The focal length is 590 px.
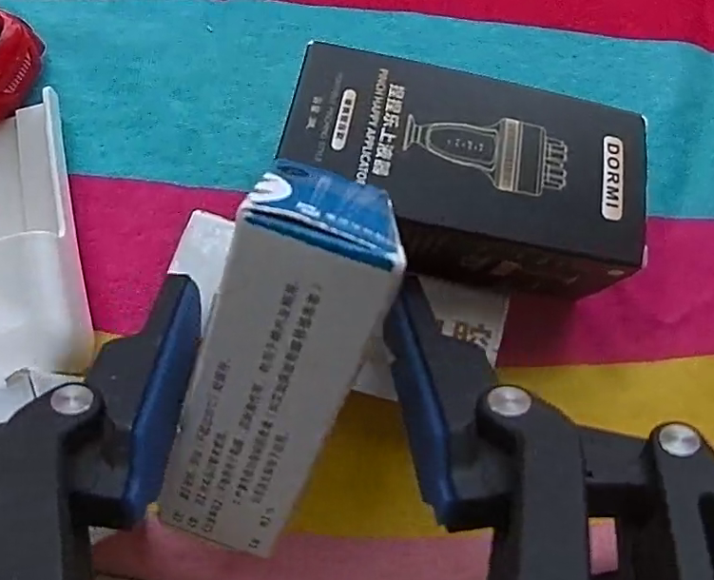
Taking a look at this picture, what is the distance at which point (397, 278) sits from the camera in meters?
0.09

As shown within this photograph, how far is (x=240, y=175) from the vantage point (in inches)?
6.15

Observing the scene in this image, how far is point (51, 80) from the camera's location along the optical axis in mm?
158

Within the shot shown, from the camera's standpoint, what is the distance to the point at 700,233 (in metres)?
0.16

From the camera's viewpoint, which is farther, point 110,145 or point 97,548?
point 110,145

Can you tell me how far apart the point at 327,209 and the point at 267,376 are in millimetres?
29

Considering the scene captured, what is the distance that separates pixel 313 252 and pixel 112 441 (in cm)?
4.0

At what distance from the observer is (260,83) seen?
162 mm

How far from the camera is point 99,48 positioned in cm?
16.1

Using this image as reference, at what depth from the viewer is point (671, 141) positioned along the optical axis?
166mm

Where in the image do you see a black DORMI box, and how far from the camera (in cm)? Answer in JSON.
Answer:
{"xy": [475, 174], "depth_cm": 11.9}

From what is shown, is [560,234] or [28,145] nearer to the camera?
[560,234]

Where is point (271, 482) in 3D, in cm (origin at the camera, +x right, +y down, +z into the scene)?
(-1.5, 3.6, 10.5)

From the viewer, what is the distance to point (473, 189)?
11.8cm

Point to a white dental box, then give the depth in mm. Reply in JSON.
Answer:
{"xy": [461, 317], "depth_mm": 137}

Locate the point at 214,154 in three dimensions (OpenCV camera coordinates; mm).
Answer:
(-40, -37, 157)

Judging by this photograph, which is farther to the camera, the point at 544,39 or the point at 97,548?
the point at 544,39

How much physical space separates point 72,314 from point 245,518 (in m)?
0.06

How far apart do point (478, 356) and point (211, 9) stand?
0.452 feet
